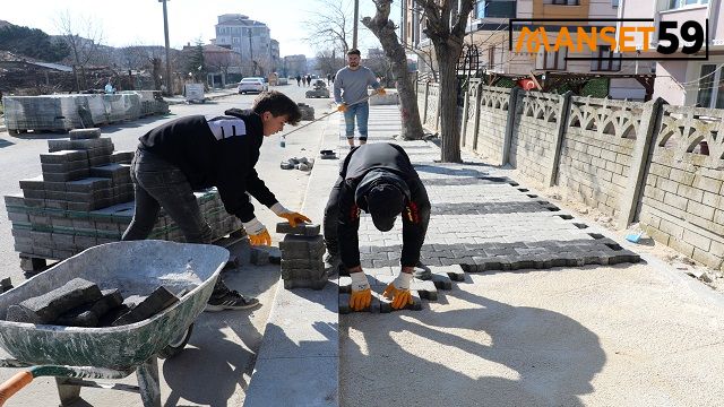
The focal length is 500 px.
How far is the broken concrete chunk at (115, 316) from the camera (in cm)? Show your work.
Endpoints: (101, 327), (126, 304)
Physical span ≈ 16.3 cm
Span in pixels = √((126 − 101)² + (327 − 304)²) = 34 px
Distance = focal length × physical span ÷ span in pixels = 500 × 16.3 ÷ 34 = 239.7 cm
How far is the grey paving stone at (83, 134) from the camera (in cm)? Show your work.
Endpoints: (68, 134), (101, 133)
Physical span ≈ 30.7 cm
Span in pixels = √((101 − 68)² + (134 − 133)²) = 33 px
Distance = focal length × physical span ÷ span in pixels = 500 × 30.7 ÷ 33 = 465.2 cm
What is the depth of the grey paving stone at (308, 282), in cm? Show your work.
Endpoints: (283, 285), (327, 282)
Physical span ≈ 34.9 cm
Span in pixels = √((327 − 283)² + (285 − 282)²) = 44 px
Distance = focal length × physical span ÷ span in pixels = 500 × 34.9 ÷ 44 = 396.6 cm
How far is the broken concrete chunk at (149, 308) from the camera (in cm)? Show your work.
Endpoints: (114, 326), (166, 288)
Physical span ≈ 29.8 cm
Span in pixels = √((166 − 114)² + (326 − 288)²) = 64 px
Distance = focal length × physical span ÷ span in pixels = 500 × 29.8 ÷ 64 = 232.8 cm
